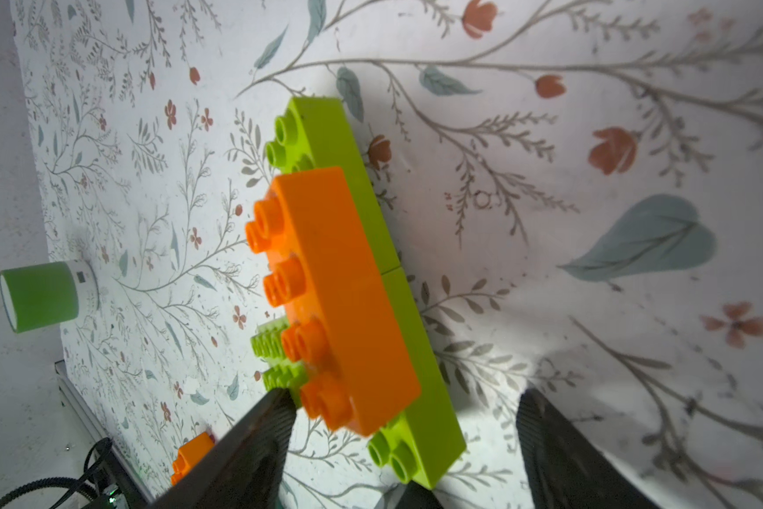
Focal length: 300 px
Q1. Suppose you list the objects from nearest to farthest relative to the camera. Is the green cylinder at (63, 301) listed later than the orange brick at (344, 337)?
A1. Yes.

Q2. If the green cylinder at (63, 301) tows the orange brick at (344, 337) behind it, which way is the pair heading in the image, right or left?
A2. Left.

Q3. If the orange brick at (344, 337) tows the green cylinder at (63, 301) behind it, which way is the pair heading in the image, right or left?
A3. Right.

